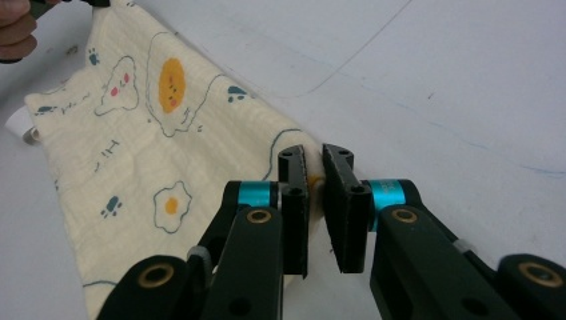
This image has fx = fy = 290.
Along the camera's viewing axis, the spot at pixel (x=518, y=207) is 11 cm out.
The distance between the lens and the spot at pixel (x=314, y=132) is 16 cm.
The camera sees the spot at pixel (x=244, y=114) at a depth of 16 cm.
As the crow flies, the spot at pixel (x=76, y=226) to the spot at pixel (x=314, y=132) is 16 cm.
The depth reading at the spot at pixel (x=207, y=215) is 15 cm.
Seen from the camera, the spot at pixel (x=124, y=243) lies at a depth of 17 cm.
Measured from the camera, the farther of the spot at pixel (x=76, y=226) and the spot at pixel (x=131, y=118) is the spot at pixel (x=131, y=118).
